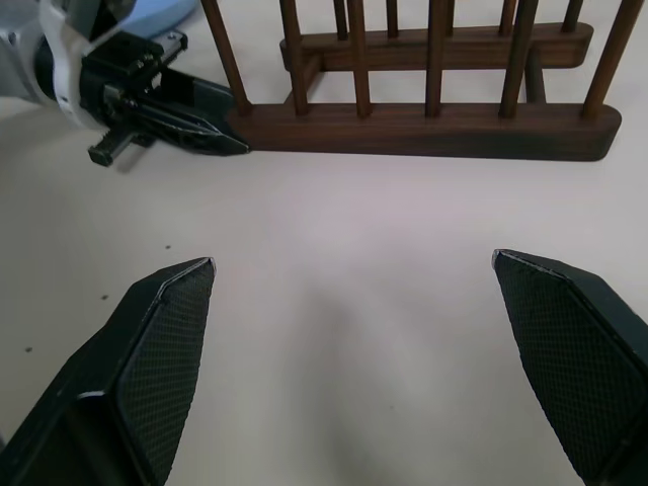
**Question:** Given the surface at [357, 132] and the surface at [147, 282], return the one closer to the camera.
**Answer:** The surface at [147, 282].

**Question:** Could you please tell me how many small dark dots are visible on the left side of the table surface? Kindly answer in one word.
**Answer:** Three

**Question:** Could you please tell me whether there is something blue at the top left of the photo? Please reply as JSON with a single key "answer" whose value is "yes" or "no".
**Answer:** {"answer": "yes"}

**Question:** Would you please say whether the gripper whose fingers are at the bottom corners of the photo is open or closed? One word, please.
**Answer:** Open

